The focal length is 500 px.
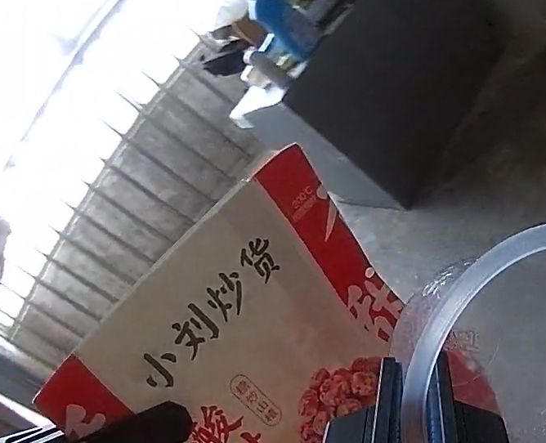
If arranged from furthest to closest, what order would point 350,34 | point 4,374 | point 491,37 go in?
point 4,374
point 491,37
point 350,34

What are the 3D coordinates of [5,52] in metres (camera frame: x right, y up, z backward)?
(-1.460, 0.865, -2.271)

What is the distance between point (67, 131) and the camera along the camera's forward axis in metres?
2.38

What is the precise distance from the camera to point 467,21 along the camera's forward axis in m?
1.18

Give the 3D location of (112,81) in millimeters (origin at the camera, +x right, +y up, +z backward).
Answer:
(-825, 681, -2351)

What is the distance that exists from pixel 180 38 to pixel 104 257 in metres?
1.19

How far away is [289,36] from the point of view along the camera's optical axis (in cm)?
103.5

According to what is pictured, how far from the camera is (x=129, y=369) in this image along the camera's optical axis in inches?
7.53

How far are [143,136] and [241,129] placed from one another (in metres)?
0.51

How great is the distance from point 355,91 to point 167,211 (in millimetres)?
1741

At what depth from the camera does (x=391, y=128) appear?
1120 mm

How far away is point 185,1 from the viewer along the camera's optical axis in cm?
227.6

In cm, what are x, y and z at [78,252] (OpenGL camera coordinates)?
(-107.3, -14.8, -260.4)

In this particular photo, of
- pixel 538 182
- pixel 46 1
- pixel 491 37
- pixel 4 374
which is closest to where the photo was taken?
pixel 538 182

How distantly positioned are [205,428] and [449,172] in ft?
3.36

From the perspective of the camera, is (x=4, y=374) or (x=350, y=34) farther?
(x=4, y=374)

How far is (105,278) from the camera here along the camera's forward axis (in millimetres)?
2687

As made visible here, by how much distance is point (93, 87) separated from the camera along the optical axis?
2.34m

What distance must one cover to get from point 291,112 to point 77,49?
1.71 meters

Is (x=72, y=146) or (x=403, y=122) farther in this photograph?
(x=72, y=146)

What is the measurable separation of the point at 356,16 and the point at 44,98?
184.1cm

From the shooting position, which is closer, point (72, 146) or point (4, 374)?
point (4, 374)

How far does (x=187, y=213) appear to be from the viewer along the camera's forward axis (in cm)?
265.8
